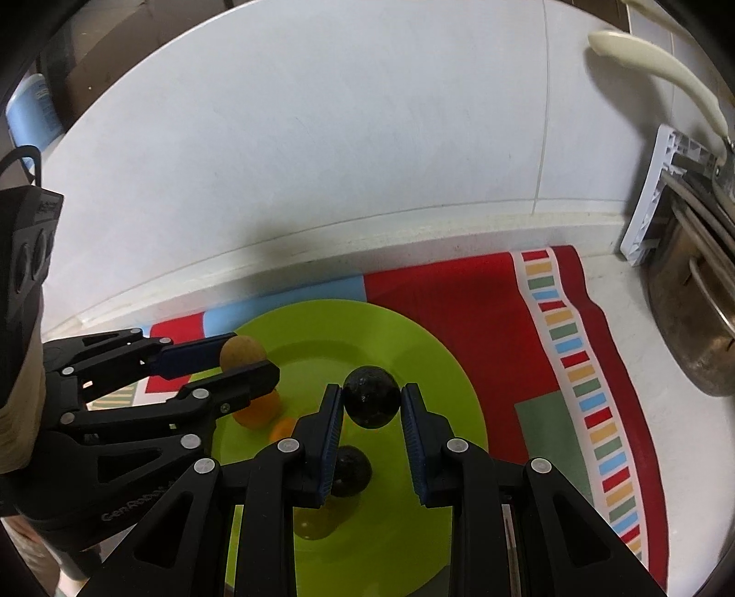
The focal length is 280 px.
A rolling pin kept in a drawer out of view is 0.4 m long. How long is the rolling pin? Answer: 0.4 m
Calculate the distance from the lime green plate at (441, 368) to the black round fruit at (371, 403). Answer: 7.2 centimeters
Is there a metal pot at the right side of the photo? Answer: Yes, there is
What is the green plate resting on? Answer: A multicoloured patterned cloth
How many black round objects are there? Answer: Two
